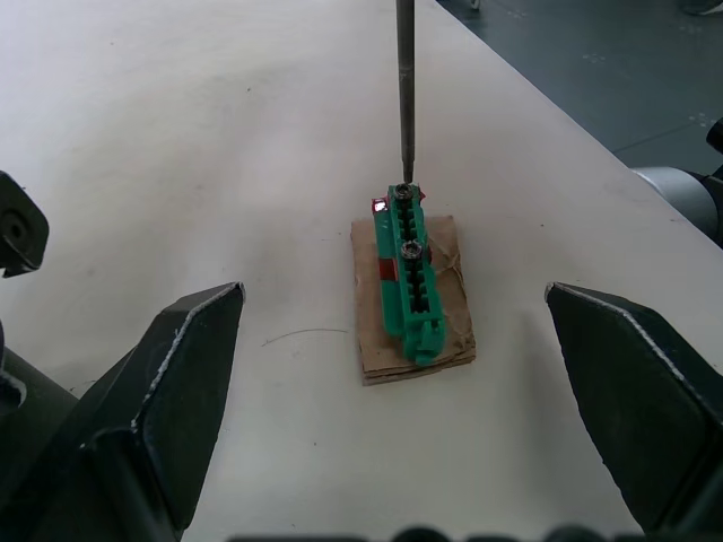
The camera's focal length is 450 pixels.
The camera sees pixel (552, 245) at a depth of 126 mm.
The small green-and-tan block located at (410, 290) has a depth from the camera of 107 mm.
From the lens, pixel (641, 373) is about 69 mm away.
